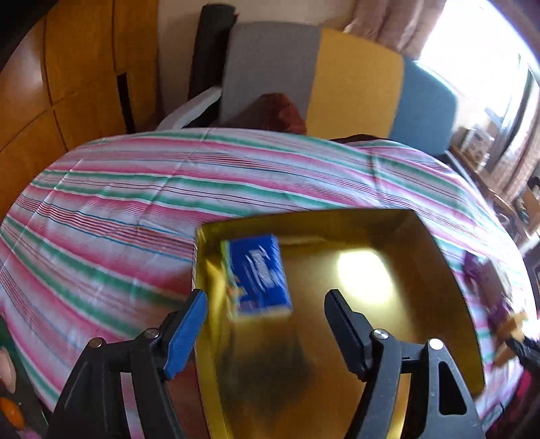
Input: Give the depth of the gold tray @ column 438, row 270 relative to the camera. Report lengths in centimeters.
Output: The camera is 18.9cm from the gold tray @ column 438, row 270.
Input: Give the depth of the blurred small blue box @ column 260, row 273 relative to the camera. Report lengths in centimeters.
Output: The camera is 17.7cm from the blurred small blue box @ column 260, row 273.
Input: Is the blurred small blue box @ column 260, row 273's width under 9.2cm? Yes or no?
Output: yes
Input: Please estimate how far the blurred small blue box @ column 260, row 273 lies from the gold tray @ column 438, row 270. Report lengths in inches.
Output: Looks like 8.6in.
